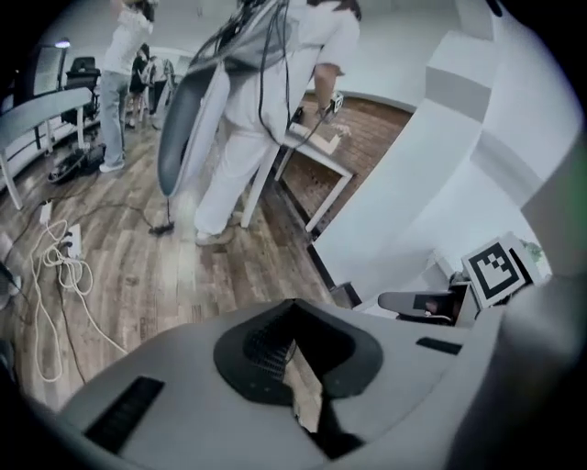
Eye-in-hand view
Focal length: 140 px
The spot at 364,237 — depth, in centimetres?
87.4 centimetres
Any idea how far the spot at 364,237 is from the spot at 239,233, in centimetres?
91.1 centimetres
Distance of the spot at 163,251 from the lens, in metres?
0.629 metres
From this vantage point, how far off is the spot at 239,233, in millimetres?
1038 millimetres
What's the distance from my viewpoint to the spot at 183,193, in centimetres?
102.8 centimetres
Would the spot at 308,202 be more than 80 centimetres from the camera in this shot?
Yes
